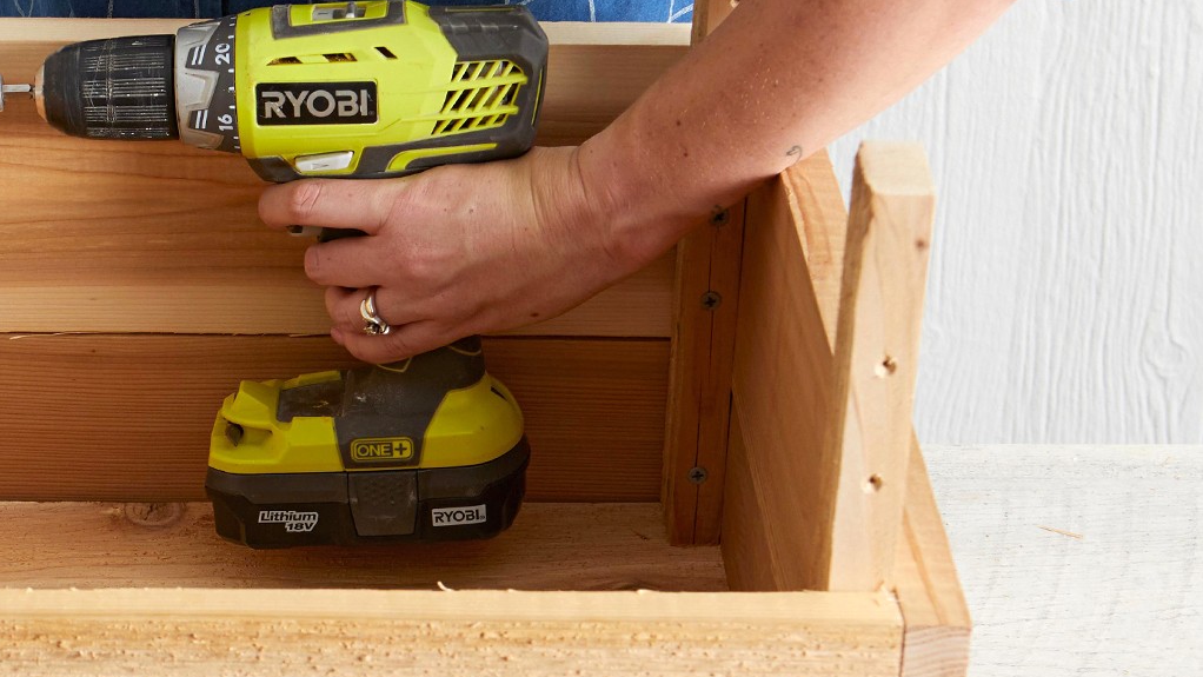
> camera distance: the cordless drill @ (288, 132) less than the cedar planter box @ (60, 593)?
No
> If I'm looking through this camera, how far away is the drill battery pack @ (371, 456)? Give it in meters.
Approx. 1.259 m
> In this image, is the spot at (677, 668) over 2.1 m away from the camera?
No
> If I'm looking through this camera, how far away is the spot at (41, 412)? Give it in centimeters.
Approx. 134.8 cm
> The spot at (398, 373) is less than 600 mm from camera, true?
No
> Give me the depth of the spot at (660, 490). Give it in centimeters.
Approx. 134.0 cm
